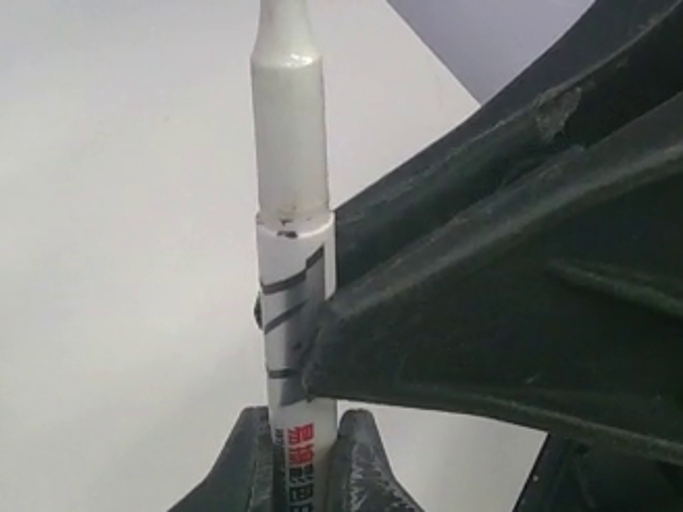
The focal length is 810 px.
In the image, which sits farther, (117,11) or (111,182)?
(117,11)

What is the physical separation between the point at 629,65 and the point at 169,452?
0.284m

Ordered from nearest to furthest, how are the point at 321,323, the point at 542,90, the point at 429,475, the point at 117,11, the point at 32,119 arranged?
the point at 321,323, the point at 542,90, the point at 32,119, the point at 429,475, the point at 117,11

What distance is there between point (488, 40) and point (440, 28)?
0.147ft

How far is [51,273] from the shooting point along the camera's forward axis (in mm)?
369

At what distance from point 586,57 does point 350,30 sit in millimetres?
522

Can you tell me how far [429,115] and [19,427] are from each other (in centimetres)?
41.2

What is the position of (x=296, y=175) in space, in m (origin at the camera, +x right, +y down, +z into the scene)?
(-0.005, -0.010, 0.100)

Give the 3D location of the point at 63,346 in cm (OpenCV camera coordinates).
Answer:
(-12.1, 4.0, 35.4)

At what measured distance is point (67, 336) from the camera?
35.8 centimetres

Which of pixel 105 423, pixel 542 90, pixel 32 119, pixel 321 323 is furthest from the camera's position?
pixel 32 119

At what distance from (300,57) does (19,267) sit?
302 mm

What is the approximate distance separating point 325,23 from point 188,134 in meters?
0.197

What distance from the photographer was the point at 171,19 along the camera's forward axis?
0.513 metres

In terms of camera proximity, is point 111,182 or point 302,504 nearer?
point 302,504

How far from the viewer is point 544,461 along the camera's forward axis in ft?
1.640

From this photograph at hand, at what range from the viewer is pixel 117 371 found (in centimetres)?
36.3

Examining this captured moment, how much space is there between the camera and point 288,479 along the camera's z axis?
119mm

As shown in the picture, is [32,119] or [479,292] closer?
[479,292]

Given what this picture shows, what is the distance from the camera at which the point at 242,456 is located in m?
0.115

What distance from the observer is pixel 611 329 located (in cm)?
12.2

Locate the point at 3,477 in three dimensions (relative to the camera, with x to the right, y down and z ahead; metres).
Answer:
(-0.130, 0.086, 0.310)

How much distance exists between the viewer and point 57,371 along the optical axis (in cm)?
34.6
